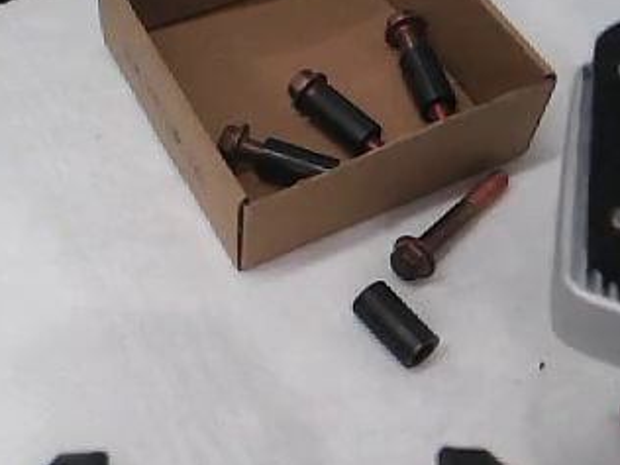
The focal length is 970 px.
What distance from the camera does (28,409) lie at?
36.4cm

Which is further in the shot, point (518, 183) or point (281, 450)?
point (518, 183)

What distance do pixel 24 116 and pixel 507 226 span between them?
225 mm

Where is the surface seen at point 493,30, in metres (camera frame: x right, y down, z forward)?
(0.080, -0.089, 0.434)

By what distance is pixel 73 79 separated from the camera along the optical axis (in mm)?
462

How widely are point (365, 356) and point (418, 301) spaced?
0.035 m

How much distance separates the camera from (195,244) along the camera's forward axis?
0.413 meters

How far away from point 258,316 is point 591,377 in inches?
5.28

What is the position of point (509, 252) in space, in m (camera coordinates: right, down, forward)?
(0.085, 0.009, 0.421)

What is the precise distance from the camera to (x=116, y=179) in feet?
1.409

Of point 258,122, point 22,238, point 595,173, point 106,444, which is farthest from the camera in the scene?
point 258,122

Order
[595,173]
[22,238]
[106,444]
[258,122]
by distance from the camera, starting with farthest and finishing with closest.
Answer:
1. [258,122]
2. [22,238]
3. [106,444]
4. [595,173]

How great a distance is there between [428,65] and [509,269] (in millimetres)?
108

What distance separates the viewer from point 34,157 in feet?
1.422

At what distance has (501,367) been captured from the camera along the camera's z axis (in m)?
0.388

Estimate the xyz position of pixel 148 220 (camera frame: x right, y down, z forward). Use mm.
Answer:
(-70, -5, 417)

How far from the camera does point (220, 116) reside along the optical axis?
451 millimetres

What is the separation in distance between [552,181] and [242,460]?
0.193m

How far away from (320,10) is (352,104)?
0.075m

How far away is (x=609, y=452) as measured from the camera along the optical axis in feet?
1.217

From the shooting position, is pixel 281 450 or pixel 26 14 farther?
pixel 26 14

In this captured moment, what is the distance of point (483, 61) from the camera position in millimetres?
447

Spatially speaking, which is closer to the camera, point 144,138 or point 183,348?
point 183,348
